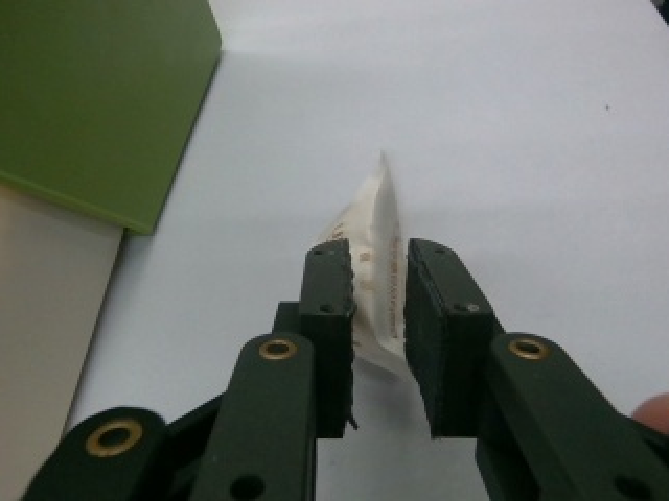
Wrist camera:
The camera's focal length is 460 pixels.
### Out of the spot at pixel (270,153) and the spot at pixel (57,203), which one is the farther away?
spot at pixel (270,153)

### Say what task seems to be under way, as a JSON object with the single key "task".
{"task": "picking up a small packet with a gripper"}

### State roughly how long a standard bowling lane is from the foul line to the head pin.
It is about 60 feet, or roughly 18 metres, from the foul line to the head pin.

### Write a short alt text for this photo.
Dark gripper around a small white packet

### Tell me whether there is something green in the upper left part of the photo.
Yes, a flat-sided green object is in the upper left.

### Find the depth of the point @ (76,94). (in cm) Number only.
12.9

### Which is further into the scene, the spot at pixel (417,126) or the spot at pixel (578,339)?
spot at pixel (417,126)

